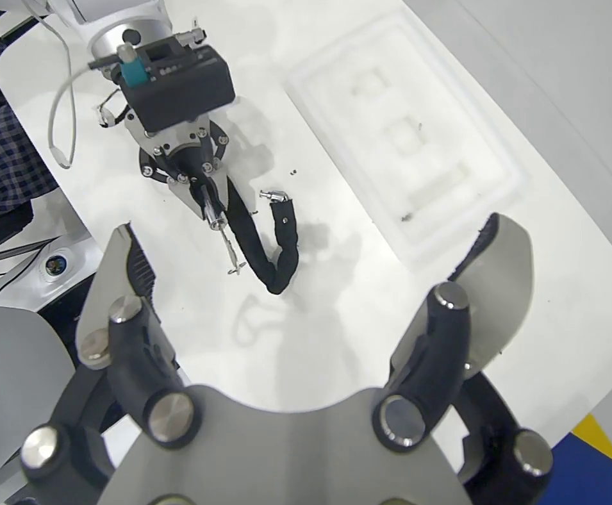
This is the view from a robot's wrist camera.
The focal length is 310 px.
In this image, the depth of point (535, 343) is roughly 453 mm.
The camera sees point (440, 435) at a depth of 454 mm.
The camera sees point (577, 59) at a depth of 1023 mm.
A straight line from point (535, 343) to point (248, 232) would be 444 mm long.
Point (175, 192) and point (15, 92) sit about 409 mm from each other.
Between point (15, 92) and point (175, 192), the object deeper in the scene is point (15, 92).
Looking through the camera, point (248, 232) is about 414 mm away.
